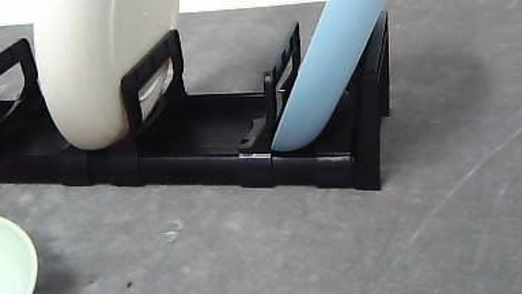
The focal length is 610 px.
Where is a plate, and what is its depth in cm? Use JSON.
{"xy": [348, 17], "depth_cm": 31.5}
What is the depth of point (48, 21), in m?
0.342
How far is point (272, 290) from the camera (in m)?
0.324
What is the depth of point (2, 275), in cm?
34.9
